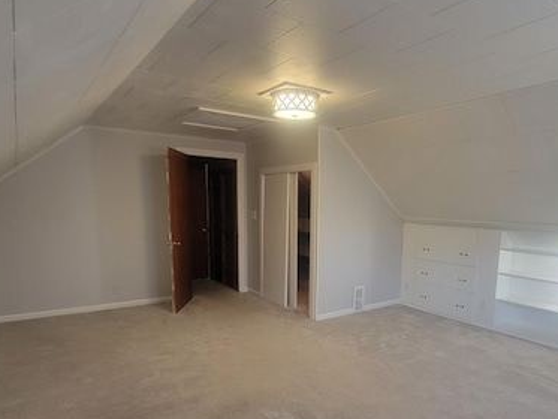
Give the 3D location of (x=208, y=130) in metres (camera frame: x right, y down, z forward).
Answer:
(-0.80, -0.88, 4.98)

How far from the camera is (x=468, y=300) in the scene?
13.9 ft

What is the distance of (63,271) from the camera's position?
471 cm

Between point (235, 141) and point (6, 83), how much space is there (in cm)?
444

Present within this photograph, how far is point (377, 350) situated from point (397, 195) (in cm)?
204

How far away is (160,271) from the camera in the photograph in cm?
527

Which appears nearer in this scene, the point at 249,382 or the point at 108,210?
the point at 249,382

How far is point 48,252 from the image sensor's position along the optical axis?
4.65m

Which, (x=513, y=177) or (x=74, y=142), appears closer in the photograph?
(x=513, y=177)

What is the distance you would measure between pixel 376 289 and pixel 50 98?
3.97m

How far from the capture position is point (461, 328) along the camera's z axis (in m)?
4.03

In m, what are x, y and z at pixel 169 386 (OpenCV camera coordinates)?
(-0.80, 1.32, 2.82)

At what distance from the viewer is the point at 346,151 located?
4.58 m

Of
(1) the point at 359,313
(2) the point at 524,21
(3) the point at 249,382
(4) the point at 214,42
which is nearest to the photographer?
(2) the point at 524,21

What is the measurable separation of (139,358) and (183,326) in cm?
87

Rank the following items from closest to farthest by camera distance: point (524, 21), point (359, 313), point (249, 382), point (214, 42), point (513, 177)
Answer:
point (524, 21), point (214, 42), point (249, 382), point (513, 177), point (359, 313)

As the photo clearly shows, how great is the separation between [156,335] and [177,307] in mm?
820

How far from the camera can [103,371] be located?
10.2 ft

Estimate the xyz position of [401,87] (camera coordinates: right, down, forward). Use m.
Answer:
(0.88, -0.83, 2.84)

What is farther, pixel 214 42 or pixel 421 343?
pixel 421 343

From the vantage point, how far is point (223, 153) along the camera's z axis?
5649 millimetres

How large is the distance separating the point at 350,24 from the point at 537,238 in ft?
10.7

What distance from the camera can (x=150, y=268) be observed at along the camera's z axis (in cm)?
521
